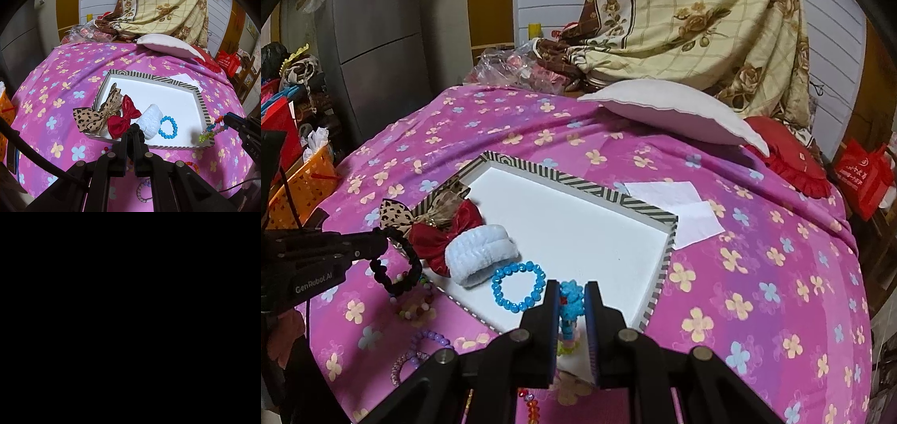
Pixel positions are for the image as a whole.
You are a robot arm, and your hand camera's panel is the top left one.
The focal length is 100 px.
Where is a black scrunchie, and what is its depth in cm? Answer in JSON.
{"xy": [138, 129], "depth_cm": 12.8}
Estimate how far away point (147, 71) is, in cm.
39.2
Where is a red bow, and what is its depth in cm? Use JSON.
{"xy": [124, 119], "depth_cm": 22.6}
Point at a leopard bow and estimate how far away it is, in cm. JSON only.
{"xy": [91, 119], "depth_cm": 18.7}
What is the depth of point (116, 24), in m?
0.613
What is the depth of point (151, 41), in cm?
40.2
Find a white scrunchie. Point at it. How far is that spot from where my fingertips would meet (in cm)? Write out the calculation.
Where the fingertips would meet: at (130, 135), depth ≈ 13.1 cm
White scrunchie: at (150, 121), depth ≈ 20.3 cm
Ahead = object depth - fingertip depth = 20.3 - 13.1 = 7.2 cm
Right of the fingertips ≈ 4.1 cm
Down from the fingertips ≈ -1.1 cm
Straight-line distance = sqrt(ahead^2 + right^2 + down^2) = sqrt(7.2^2 + 4.1^2 + (-1.1)^2) = 8.4 cm
